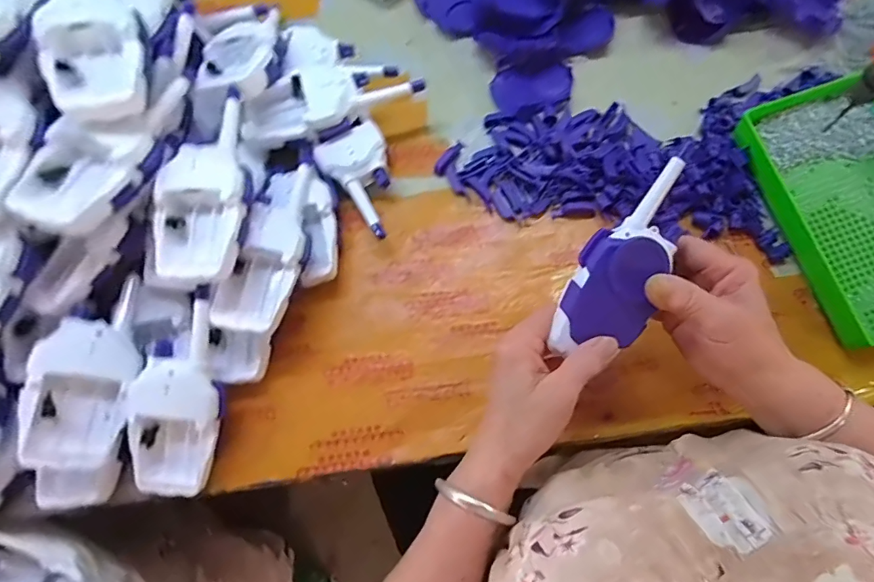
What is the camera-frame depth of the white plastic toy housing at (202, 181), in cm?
37.3
